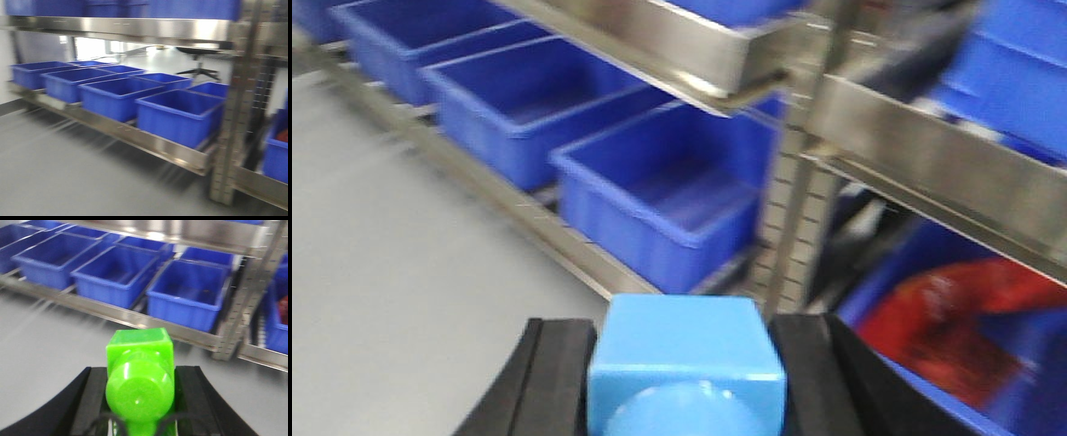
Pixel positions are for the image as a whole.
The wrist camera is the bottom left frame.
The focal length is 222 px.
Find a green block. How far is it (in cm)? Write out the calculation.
Location: (141, 364)
Edge pixels: (106, 382), (174, 382)
Size in pixels = 174 - 106 = 68 px
True size ≈ 2.9 cm
Depth = focal length * true size / size in pixels = 222 * 2.9 / 68 = 9.5 cm
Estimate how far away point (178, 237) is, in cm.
84.0
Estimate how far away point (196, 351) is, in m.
1.47
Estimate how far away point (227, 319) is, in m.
1.14
